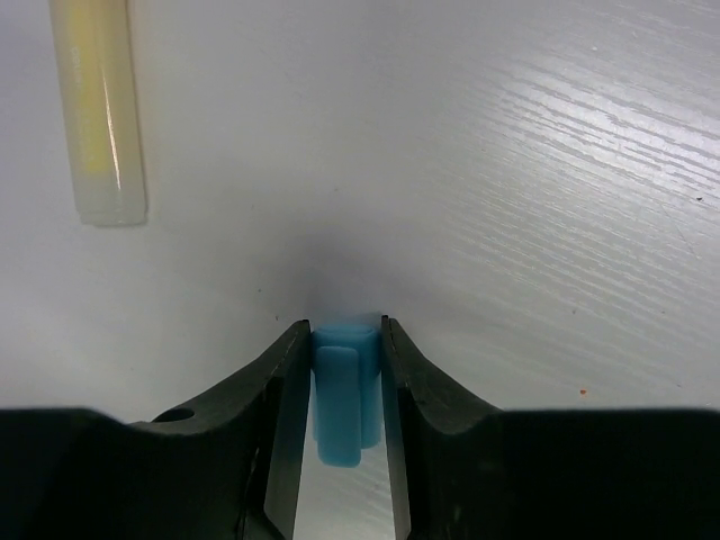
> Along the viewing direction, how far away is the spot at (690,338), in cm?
approximately 13.8 cm
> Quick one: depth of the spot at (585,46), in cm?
approximately 12.8 cm
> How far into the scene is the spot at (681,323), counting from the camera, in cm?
approximately 13.7 cm
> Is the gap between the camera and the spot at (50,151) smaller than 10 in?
yes
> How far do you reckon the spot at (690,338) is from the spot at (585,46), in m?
approximately 0.095 m
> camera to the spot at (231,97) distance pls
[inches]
approximately 5.7 in
